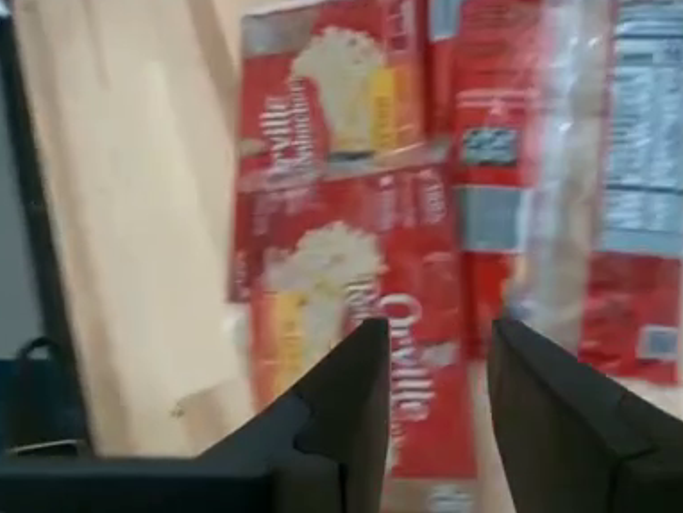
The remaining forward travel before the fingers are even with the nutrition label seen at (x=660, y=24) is 16.2 centimetres.
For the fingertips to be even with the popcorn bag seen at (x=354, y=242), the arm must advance 16.0 centimetres.
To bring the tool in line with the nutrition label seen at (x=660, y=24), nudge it right.
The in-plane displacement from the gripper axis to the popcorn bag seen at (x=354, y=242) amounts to 2.2 centimetres left and 3.9 centimetres down.
